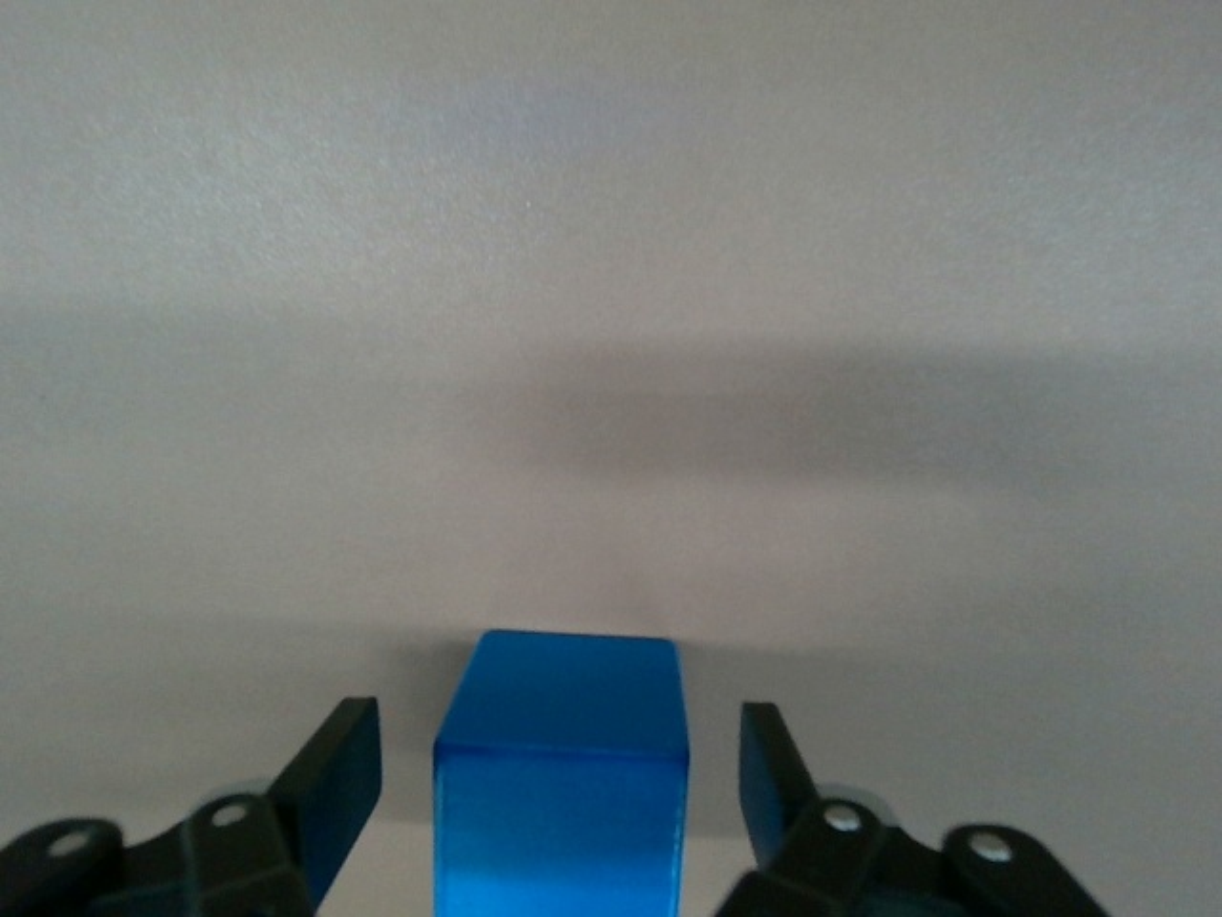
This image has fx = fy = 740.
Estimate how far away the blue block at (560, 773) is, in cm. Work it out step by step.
Physical span ≈ 4.8 cm
Opposite edges: (434, 773), (688, 773)
Apparent span = 688 - 434 = 254 px
Distance from the camera = focal length * physical span / apparent span = 740 * 4.8 / 254 = 14.0 cm
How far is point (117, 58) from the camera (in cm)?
15.7
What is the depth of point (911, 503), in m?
0.176
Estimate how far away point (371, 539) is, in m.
0.180
